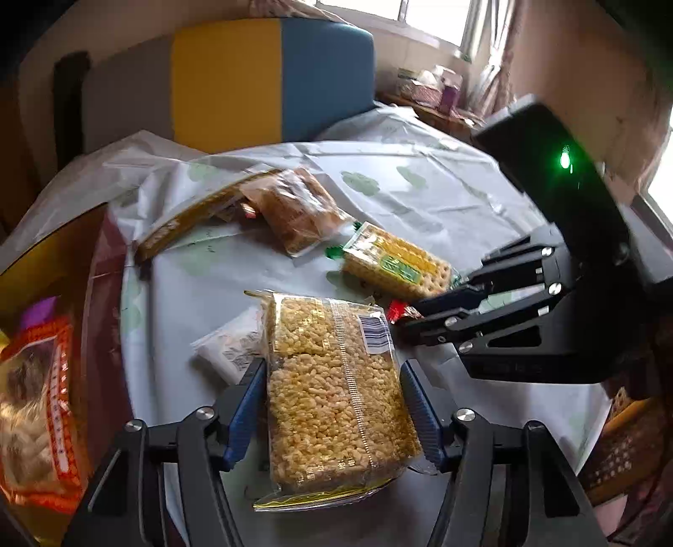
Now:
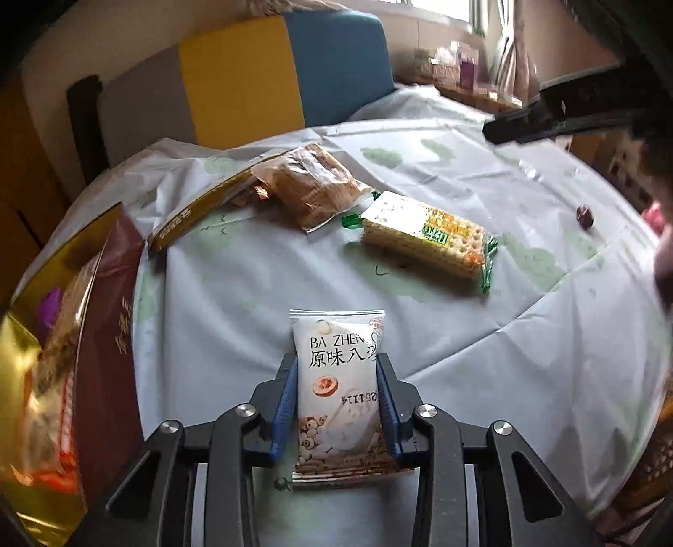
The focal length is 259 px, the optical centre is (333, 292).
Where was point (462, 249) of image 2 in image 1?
[430, 288]
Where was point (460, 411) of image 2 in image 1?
hidden
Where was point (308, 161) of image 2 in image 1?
[297, 186]
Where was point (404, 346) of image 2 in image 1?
hidden
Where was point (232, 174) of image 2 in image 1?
[220, 187]
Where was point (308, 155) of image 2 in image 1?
[297, 180]
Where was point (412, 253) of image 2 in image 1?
[387, 287]
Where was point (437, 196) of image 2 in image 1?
[410, 228]
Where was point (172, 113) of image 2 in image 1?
[155, 105]
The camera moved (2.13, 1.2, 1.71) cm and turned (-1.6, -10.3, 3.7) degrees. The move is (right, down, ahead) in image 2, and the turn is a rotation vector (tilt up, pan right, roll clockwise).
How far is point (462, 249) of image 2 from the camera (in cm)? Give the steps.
Same point in image 1: (430, 288)
Lens distortion: too large to triangulate
Depth by eye ≈ 15.2 cm
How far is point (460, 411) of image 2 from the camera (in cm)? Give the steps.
Same point in image 1: hidden, so can't triangulate
Depth by eye ≈ 10.5 cm
